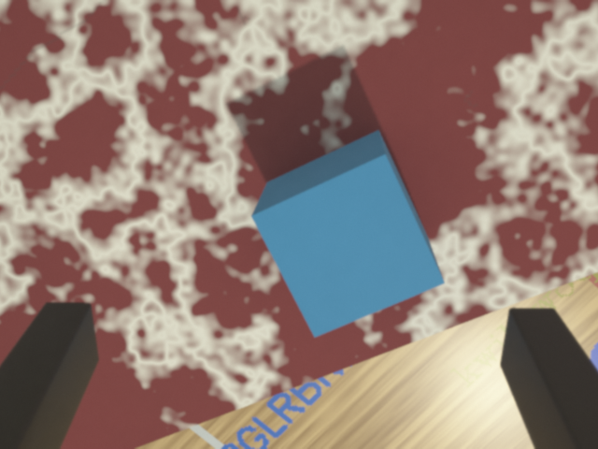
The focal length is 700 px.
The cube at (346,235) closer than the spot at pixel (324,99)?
yes
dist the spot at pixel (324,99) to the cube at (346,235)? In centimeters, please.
Roughly 4.4 centimeters in a straight line.
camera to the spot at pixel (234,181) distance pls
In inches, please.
7.7 inches, roughly.
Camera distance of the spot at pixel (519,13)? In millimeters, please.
178 millimeters from the camera.
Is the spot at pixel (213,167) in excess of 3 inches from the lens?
yes
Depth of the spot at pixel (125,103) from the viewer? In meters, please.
Its depth is about 0.191 meters.
